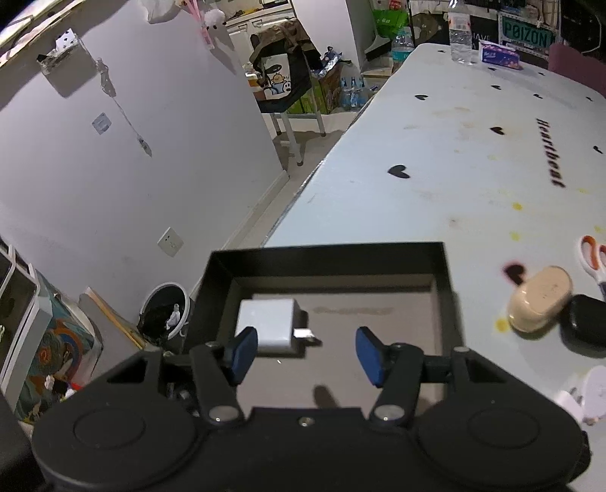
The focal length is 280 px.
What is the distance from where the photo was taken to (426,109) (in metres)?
0.422

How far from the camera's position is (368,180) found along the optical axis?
13.61 inches

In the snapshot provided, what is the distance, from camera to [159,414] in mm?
49

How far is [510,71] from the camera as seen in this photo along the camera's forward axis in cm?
49.1

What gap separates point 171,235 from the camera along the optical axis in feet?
3.303

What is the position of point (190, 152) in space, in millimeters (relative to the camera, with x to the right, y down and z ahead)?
(-456, -422, 956)

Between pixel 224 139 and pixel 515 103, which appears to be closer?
pixel 515 103

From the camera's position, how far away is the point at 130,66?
602 mm

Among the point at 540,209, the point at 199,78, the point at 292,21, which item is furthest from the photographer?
the point at 292,21

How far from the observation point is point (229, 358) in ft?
0.312

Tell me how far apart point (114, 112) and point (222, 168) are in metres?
0.552

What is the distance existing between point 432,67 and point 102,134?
0.965 m

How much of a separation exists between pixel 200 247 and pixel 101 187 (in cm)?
52.6

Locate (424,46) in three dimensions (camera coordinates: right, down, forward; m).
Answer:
(0.375, -0.704, 0.661)

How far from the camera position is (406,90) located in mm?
479

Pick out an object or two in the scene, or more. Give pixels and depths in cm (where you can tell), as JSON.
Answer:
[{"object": "beige oval case", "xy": [540, 299], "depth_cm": 17.3}, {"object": "black rounded case", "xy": [585, 318]}, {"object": "white table", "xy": [454, 159], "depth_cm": 33.6}]

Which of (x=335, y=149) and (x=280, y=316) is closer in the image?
(x=280, y=316)

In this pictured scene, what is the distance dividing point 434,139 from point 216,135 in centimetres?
93.6
